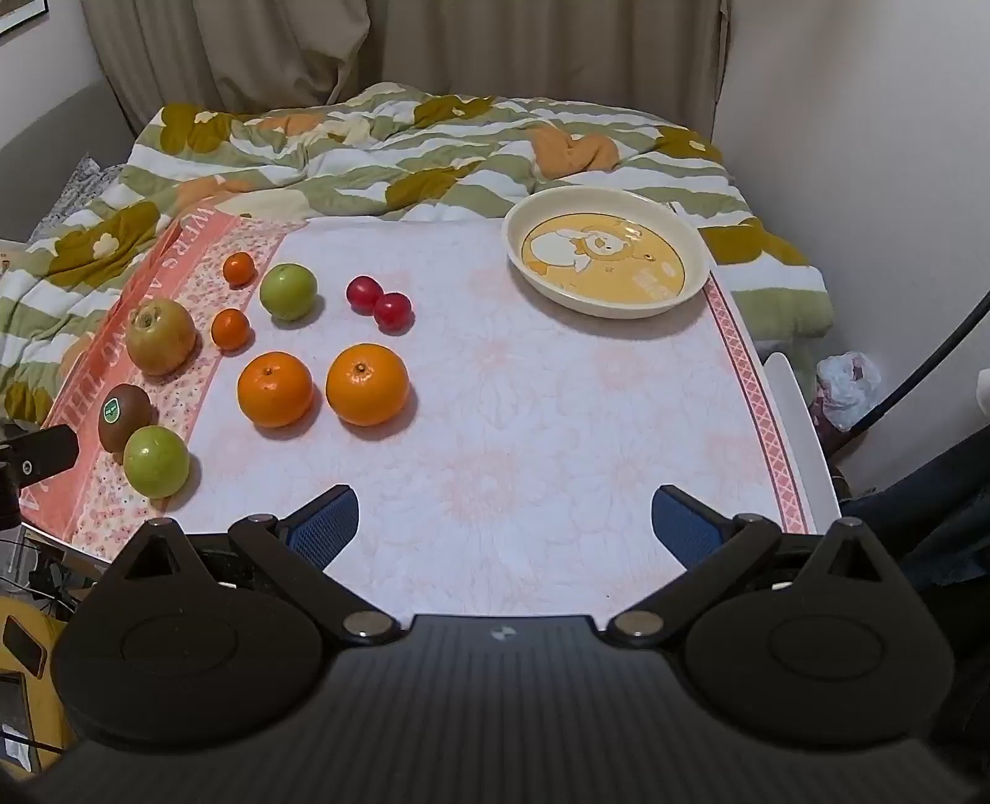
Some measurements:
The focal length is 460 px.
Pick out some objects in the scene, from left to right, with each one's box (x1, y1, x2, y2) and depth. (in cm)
- striped floral blanket: [0, 83, 832, 424]; 97.4 cm
- beige curtain: [84, 0, 729, 135]; 117.6 cm
- brown kiwi: [98, 383, 153, 453]; 28.6 cm
- green fruit: [123, 426, 190, 499]; 25.4 cm
- green fruit: [125, 298, 197, 376]; 32.3 cm
- orange fruit: [210, 309, 251, 351]; 35.3 cm
- orange fruit: [223, 252, 257, 287]; 41.2 cm
- orange fruit: [237, 351, 313, 428]; 29.6 cm
- green fruit: [259, 263, 317, 322]; 36.2 cm
- orange fruit: [325, 343, 410, 427]; 29.8 cm
- red grape: [346, 276, 384, 315]; 38.4 cm
- red grape: [373, 293, 413, 331]; 36.9 cm
- cream round plate: [502, 186, 710, 319]; 44.0 cm
- white plastic bag: [817, 352, 881, 432]; 67.6 cm

